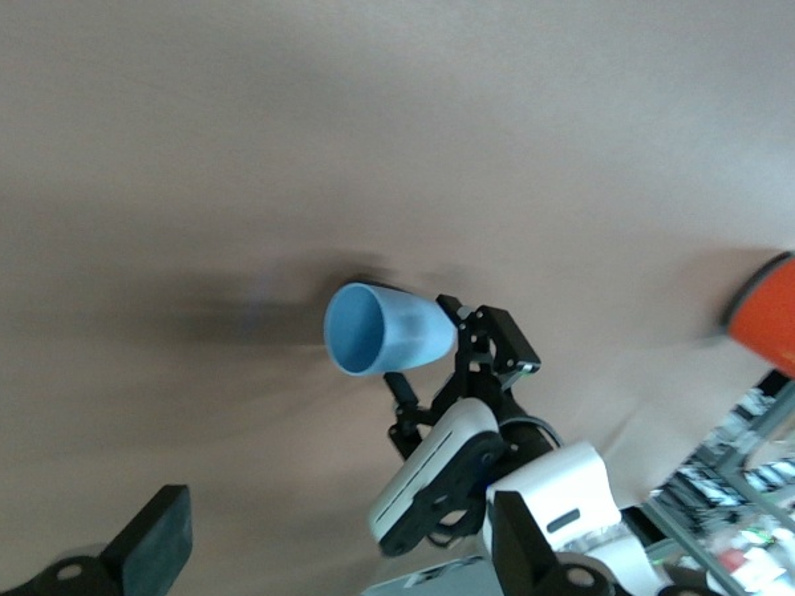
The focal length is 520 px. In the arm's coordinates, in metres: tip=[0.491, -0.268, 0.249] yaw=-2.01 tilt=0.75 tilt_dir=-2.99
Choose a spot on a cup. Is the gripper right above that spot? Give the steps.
Cup: pixel (362, 312)
Where the gripper would land: (177, 200)
Error right in the image ≈ 0.121 m
Error up in the image ≈ -0.123 m
Image right, in the arm's axes = (cos(yaw), sin(yaw)) = (cos(-2.01), sin(-2.01)) = (-0.425, -0.905)
Image up, in the arm's axes = (-sin(yaw), cos(yaw)) = (0.905, -0.425)
Move = error right × image right + error up × image up = 0.121 × (-0.425, -0.905) + (-0.123) × (0.905, -0.425) = (-0.163, -0.057) m
Target = tip + move = (0.491, -0.268) + (-0.163, -0.057) = (0.328, -0.325) m
Length of the move = √((-0.163)² + (-0.057)²) = 0.173 m
Lined up (within 0.02 m)? 0.173 ≥ 0.02, so no
